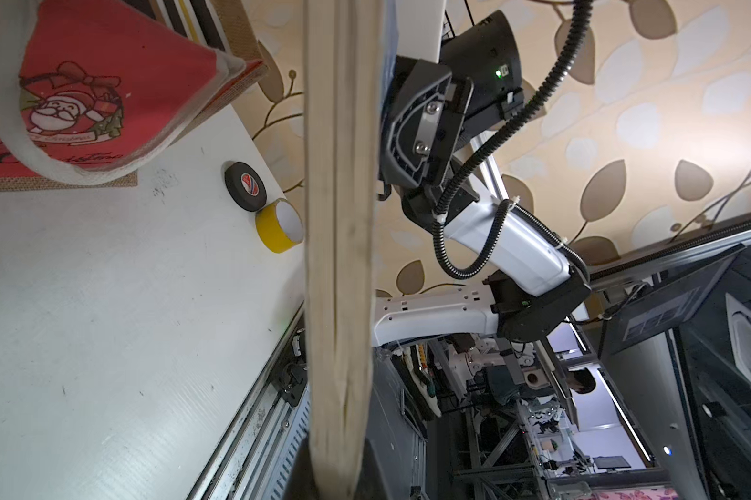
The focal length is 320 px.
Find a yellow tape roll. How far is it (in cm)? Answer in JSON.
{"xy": [279, 226], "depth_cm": 58.2}
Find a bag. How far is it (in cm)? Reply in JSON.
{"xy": [72, 111], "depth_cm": 25.9}
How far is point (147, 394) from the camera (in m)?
0.34
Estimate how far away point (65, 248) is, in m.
0.32
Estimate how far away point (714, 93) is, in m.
0.52
